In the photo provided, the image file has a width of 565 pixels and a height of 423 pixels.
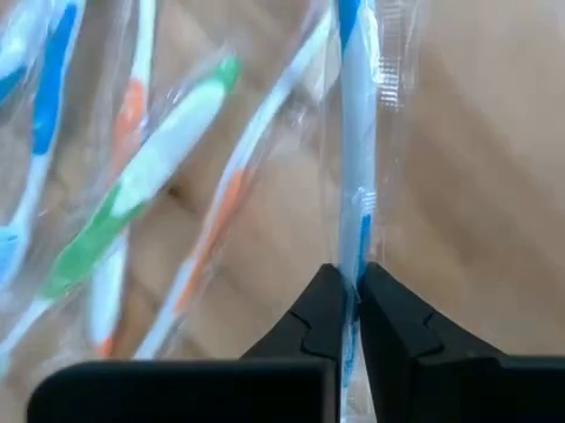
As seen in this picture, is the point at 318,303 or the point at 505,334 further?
the point at 505,334

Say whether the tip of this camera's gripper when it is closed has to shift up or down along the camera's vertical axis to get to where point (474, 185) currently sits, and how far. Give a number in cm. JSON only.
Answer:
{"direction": "up", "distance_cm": 2.7}

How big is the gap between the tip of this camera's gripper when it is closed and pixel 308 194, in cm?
4.0

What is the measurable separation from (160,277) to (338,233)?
0.072m

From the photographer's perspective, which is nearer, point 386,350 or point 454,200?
point 386,350

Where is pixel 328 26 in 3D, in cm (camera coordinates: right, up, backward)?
(1.6, 6.2, -12.6)

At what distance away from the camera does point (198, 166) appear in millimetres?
149

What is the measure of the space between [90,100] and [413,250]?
14.1 centimetres

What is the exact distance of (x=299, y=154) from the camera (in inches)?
5.40

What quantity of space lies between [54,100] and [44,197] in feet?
0.135

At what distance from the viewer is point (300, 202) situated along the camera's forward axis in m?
0.138

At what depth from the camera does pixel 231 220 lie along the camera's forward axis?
14.5cm

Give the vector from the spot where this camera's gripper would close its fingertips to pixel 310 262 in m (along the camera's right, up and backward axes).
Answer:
(-0.010, 0.000, -0.031)

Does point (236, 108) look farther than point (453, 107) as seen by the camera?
Yes

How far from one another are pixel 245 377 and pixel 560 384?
2.9 centimetres

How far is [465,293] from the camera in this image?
0.402 feet

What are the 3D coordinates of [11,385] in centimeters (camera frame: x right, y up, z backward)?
(-12.4, -8.0, -18.5)

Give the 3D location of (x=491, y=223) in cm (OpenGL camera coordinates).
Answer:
(6.9, -0.4, -11.9)

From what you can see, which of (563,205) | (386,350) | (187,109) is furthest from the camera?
(187,109)

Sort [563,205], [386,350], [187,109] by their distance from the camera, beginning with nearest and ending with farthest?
[386,350] → [563,205] → [187,109]

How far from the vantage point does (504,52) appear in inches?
4.50

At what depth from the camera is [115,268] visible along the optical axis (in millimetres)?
154

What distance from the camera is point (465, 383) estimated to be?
0.133ft

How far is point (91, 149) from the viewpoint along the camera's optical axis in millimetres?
163

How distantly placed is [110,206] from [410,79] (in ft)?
0.380

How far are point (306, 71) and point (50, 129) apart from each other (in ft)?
0.353

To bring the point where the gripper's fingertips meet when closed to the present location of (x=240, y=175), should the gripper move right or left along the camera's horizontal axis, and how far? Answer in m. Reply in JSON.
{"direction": "left", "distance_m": 0.035}
